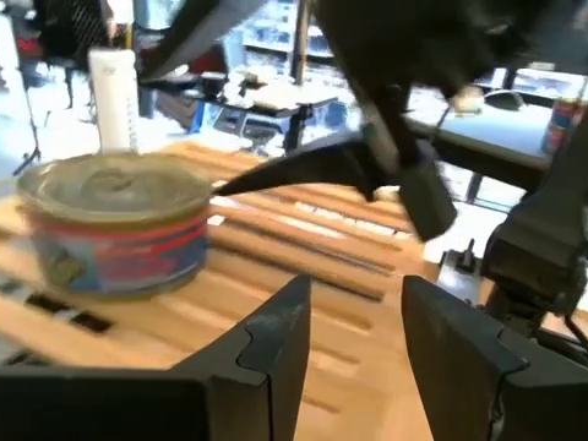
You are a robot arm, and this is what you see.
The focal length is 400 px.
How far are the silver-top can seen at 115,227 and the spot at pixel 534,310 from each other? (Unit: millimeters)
373 mm
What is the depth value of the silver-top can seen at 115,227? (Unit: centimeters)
16.9 cm
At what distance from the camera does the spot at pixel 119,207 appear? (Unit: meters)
0.175 m
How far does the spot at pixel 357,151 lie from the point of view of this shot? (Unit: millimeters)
175 mm
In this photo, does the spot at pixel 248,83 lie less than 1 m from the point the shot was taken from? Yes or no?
No
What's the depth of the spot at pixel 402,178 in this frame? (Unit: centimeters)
16.1 cm
